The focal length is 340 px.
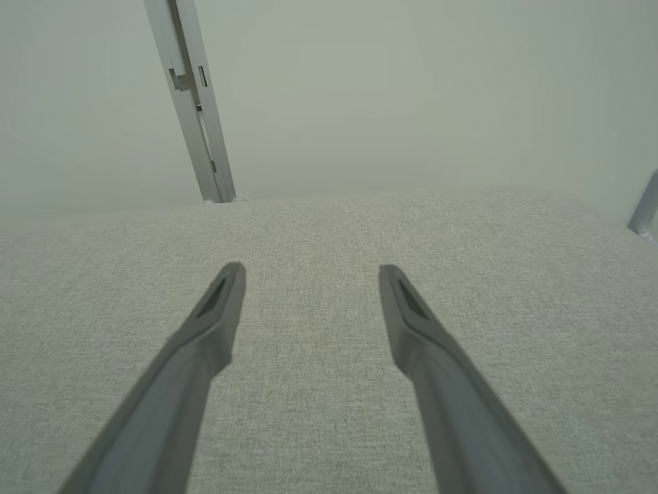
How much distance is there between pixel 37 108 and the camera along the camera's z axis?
0.596 metres

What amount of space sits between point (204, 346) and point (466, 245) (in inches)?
11.46

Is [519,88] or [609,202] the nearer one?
[519,88]

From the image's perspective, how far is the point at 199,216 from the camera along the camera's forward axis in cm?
40.0

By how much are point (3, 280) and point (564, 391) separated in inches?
18.24

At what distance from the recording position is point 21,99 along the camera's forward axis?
1.921 ft

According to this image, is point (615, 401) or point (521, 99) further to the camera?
point (521, 99)

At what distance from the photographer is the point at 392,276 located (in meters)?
0.101

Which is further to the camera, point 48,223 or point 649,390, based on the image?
point 48,223

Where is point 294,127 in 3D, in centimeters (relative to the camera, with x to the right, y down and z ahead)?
(-6.7, -23.2, 65.6)

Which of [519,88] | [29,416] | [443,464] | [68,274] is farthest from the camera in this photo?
[519,88]

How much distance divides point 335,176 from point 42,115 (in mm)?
595

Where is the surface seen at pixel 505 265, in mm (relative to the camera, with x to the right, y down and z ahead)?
(148, 16, 297)

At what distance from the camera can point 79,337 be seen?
0.235 metres

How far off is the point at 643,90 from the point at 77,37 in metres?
1.040

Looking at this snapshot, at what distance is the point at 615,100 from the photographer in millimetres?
665

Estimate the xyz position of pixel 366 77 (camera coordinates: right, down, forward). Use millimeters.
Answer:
(67, -304, 613)

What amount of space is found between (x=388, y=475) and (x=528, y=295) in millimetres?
174

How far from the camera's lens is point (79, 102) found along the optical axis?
1.964ft

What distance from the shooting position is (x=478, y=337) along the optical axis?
235 mm

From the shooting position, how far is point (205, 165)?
0.689 m

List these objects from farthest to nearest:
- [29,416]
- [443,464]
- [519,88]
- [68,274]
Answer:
[519,88]
[68,274]
[29,416]
[443,464]

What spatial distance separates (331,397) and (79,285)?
0.247 m
